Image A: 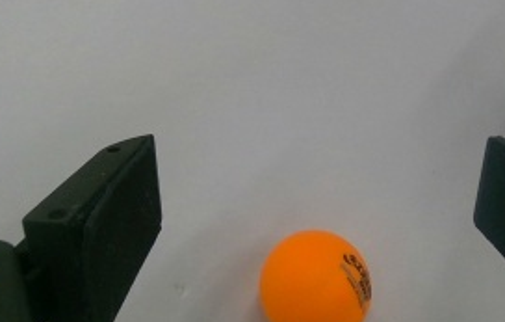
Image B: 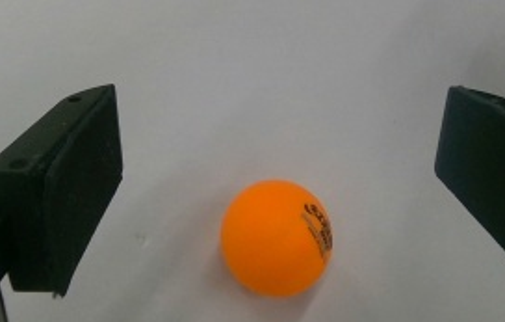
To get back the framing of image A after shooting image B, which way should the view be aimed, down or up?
Up
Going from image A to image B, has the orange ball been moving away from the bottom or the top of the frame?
The bottom
